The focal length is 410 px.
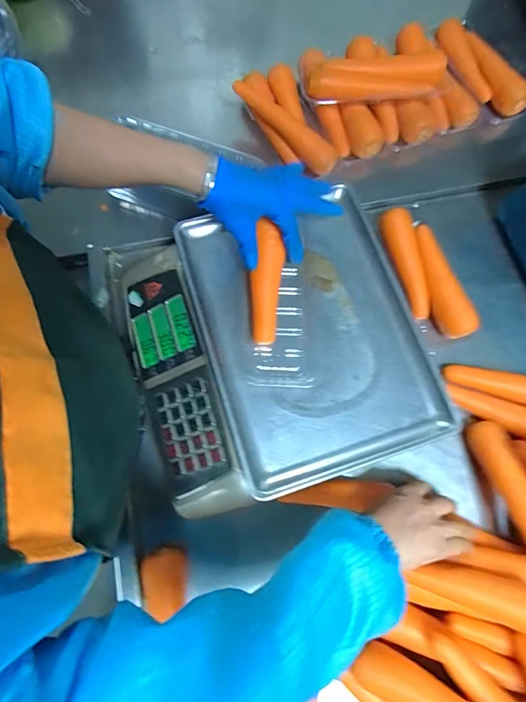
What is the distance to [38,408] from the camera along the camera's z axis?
0.867ft

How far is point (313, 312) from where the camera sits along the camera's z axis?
0.504 meters

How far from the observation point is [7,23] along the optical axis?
0.615 m

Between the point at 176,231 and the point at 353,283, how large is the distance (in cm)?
23.1

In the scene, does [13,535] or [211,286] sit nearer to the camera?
[13,535]

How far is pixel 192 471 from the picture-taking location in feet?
1.652

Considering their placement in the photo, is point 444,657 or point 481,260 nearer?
point 444,657

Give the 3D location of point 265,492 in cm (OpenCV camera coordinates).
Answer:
(0.1, 14.3, 44.0)

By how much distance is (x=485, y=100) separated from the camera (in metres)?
0.679

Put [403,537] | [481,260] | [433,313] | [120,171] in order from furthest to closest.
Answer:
[481,260]
[433,313]
[403,537]
[120,171]

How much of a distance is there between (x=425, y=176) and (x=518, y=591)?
58.2 centimetres

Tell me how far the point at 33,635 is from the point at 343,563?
0.264 metres

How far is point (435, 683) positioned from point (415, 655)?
30mm

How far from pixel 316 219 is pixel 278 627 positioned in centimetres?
43.5

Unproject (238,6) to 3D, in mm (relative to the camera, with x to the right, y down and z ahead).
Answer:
(-59, -813, 904)

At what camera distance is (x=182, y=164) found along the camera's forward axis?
1.247 ft

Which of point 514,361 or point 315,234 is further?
point 514,361

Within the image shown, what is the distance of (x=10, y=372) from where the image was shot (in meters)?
0.253

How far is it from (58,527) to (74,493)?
24 mm

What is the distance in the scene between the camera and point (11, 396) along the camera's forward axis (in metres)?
0.250

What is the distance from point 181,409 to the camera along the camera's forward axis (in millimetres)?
514

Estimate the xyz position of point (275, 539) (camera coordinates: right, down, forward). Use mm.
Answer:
(15, 259, 604)

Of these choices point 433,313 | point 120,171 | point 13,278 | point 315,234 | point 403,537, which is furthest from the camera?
point 433,313
